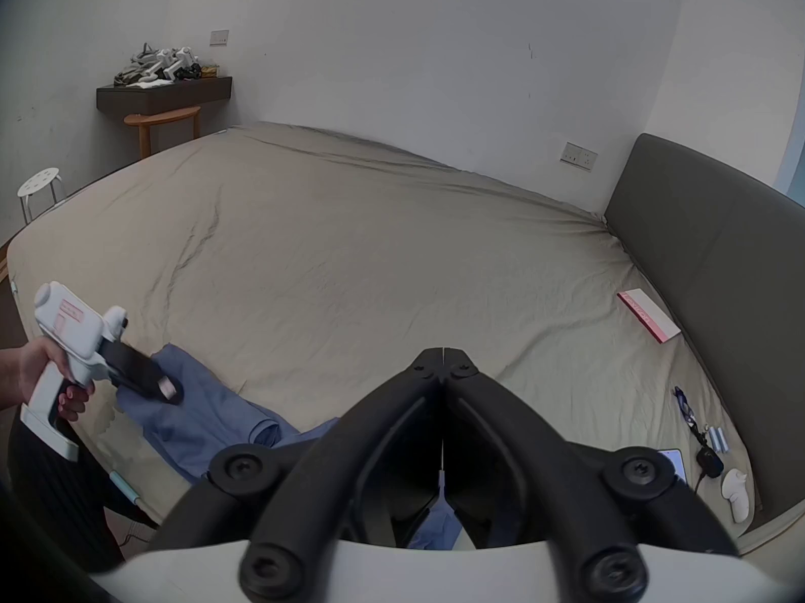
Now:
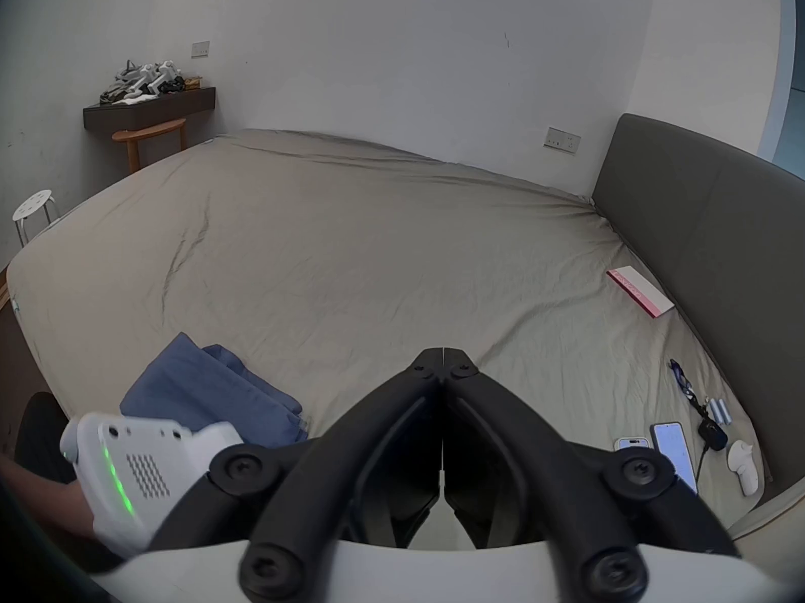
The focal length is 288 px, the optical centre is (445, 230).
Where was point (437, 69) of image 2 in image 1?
[458, 76]
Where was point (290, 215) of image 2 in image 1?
[304, 216]
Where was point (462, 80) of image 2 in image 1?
[483, 89]
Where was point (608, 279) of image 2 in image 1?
[618, 301]
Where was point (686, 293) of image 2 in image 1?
[693, 320]
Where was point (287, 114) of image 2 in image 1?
[304, 110]
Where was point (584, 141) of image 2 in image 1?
[601, 158]
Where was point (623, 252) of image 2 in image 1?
[633, 274]
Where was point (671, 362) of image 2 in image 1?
[676, 389]
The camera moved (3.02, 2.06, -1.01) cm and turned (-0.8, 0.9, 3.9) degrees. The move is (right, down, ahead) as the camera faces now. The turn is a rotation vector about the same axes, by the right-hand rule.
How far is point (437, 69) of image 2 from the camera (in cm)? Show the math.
Same point in image 1: (458, 76)
Lens distortion: too large to triangulate
Depth by eye ~ 120.4 cm
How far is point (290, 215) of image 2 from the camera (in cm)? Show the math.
Same point in image 1: (304, 216)
Lens distortion: too large to triangulate
Depth by eye ~ 69.9 cm
